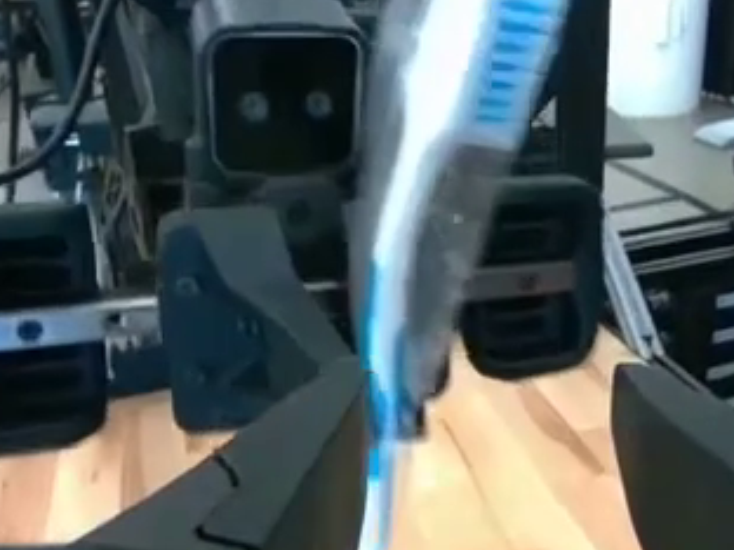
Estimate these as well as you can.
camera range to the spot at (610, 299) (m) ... 0.67
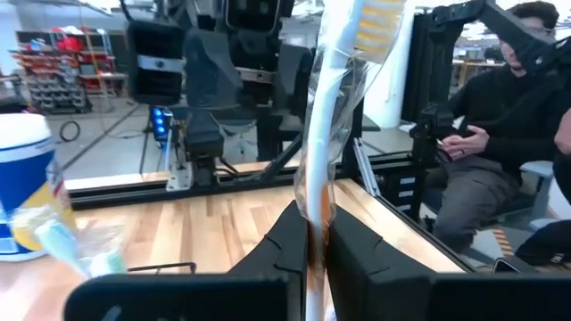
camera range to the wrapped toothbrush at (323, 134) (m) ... 0.09
